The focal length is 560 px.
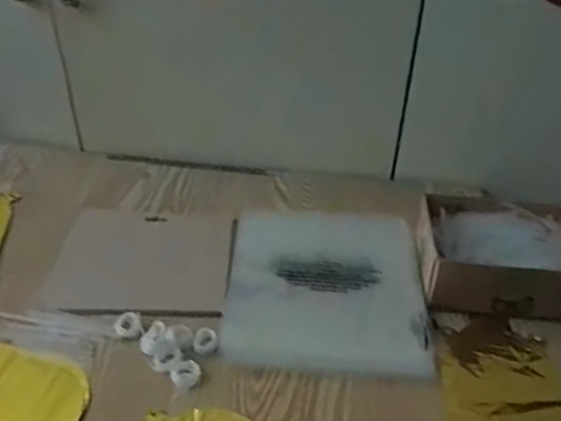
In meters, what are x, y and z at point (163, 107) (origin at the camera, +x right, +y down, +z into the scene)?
(-0.207, -0.182, 1.001)

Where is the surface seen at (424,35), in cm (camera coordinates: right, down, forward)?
(18.3, -22.2, 71.7)

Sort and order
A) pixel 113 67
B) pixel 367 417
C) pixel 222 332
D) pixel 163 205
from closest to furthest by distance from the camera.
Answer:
pixel 367 417 < pixel 222 332 < pixel 163 205 < pixel 113 67

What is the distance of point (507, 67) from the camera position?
0.751 metres

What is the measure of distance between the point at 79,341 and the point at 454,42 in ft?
1.887

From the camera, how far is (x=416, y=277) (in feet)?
2.080

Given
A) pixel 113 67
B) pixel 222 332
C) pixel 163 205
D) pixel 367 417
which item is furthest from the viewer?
pixel 113 67

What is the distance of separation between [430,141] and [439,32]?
0.506 ft

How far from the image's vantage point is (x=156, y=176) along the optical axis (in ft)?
2.651

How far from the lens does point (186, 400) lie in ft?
1.694

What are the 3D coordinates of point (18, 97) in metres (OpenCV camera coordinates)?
(-0.575, -0.248, 1.239)

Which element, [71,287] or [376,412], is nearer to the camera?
[376,412]

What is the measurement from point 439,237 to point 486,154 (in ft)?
0.767

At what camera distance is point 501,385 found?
0.536 m

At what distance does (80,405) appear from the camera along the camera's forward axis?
509 millimetres

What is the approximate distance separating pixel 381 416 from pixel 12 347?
364mm

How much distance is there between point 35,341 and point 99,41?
1.555 feet

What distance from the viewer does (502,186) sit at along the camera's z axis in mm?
834

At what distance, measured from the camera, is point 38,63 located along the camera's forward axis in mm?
1237

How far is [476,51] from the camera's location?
73.9cm

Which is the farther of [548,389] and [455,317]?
[455,317]

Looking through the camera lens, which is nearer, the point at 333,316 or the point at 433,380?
the point at 433,380

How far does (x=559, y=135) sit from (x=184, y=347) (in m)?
0.594
